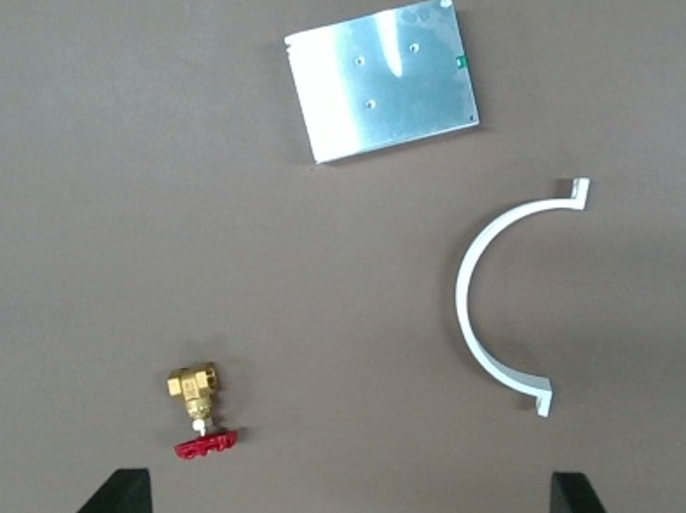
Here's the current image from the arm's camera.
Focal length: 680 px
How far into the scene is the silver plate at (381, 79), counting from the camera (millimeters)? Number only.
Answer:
516
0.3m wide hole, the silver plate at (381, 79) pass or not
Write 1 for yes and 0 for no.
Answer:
1
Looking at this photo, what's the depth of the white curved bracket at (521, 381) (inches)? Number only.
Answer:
22.3
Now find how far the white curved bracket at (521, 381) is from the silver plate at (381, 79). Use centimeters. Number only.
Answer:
27.1
